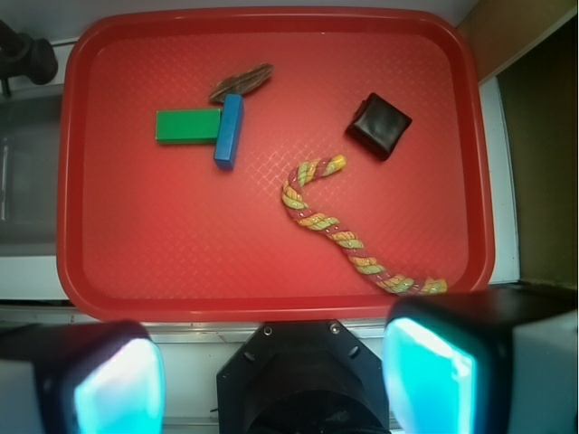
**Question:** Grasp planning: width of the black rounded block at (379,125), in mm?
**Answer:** I'd estimate 46 millimeters.

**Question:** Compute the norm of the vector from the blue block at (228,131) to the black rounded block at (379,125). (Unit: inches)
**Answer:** It's about 5.3 inches.

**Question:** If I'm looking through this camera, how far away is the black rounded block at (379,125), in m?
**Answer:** Somewhere near 0.266 meters.

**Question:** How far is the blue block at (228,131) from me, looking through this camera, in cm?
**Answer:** It's 25.7 centimeters away.

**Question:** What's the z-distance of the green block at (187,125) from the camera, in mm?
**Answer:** Its depth is about 273 millimeters.

